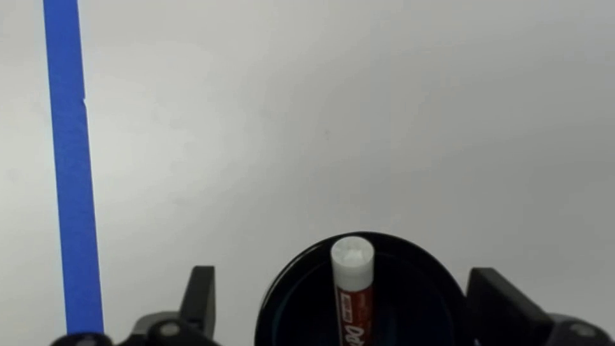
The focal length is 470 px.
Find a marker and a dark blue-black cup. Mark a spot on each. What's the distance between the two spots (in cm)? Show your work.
Marker: pixel (353, 306), depth ~ 22.1 cm
Dark blue-black cup: pixel (417, 252), depth ~ 22.3 cm
Gap across the image ~ 4.0 cm
Depth gap = 22.3 - 22.1 = 0.2 cm
Total distance = sqrt(gap across the image**2 + depth gap**2) = sqrt(4.0**2 + 0.2**2) = 4.0 cm
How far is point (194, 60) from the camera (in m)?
0.322
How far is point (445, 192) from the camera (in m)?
0.316
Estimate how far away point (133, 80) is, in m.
0.319
